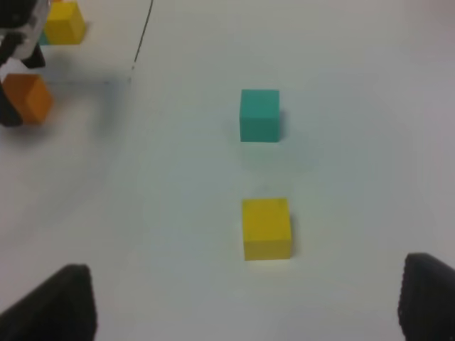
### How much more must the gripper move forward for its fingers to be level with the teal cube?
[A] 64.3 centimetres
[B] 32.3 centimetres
[B] 32.3 centimetres

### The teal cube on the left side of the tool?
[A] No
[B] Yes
[A] No

